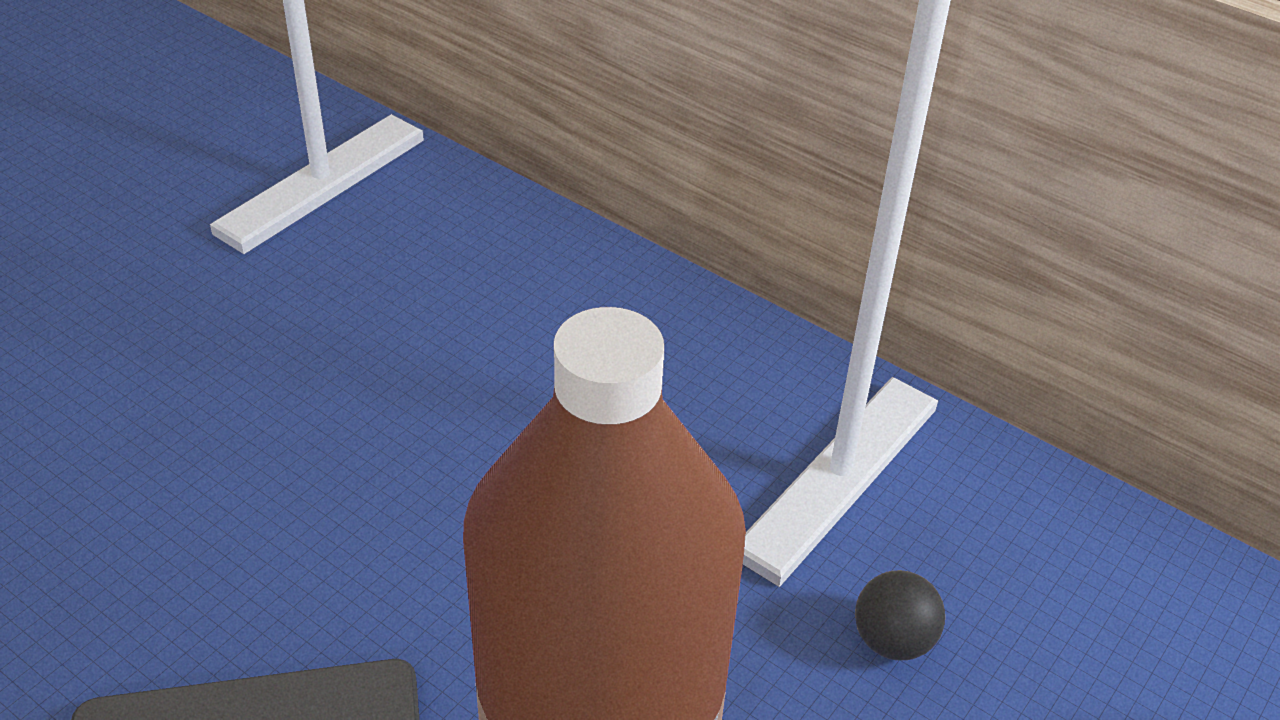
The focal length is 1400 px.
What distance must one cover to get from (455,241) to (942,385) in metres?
0.337

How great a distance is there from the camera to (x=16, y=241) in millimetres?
881

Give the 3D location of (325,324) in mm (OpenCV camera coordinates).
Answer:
(-188, -21, 836)

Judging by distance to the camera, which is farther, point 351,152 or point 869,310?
point 351,152

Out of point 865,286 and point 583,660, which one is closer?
point 583,660

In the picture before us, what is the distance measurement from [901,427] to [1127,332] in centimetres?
15.9

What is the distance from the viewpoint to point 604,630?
1.321 feet

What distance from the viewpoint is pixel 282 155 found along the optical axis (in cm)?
95.5

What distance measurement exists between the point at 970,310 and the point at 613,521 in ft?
1.788

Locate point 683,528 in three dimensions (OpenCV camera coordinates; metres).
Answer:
(0.013, 0.049, 0.404)

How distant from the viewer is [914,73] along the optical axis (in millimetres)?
573

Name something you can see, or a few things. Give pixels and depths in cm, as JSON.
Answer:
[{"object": "bottle", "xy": [603, 546], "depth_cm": 39.5}]

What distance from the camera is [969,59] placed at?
78.5cm

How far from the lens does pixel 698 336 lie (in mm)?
839

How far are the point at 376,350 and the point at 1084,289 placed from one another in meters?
0.418

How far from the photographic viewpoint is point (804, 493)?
2.419ft

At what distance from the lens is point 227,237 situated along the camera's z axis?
87.8 centimetres

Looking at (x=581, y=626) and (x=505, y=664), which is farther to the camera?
(x=505, y=664)
